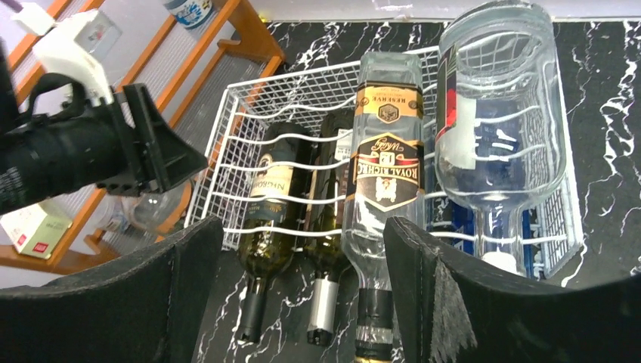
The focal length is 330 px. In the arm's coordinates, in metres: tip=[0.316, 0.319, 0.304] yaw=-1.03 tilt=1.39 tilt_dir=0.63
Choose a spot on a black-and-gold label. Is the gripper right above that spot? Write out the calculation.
Black-and-gold label: pixel (382, 174)
Where the gripper would land: (381, 281)
Error right in the image ~ 0.015 m
Error up in the image ~ 0.081 m
Image right, in the arm's axes = (cos(yaw), sin(yaw)) = (cos(-1.03), sin(-1.03)) = (0.515, -0.857)
Image up, in the arm's axes = (-sin(yaw), cos(yaw)) = (0.857, 0.515)
Move = error right * image right + error up * image up = 0.015 * (0.515, -0.857) + 0.081 * (0.857, 0.515) = (0.077, 0.029) m
Goal = tip + move = (0.316, 0.319) + (0.077, 0.029) = (0.393, 0.348) m
Distance to move = sqrt(0.077**2 + 0.029**2) = 0.082 m
Lined up (within 0.02 m)? 0.082 >= 0.02, so no
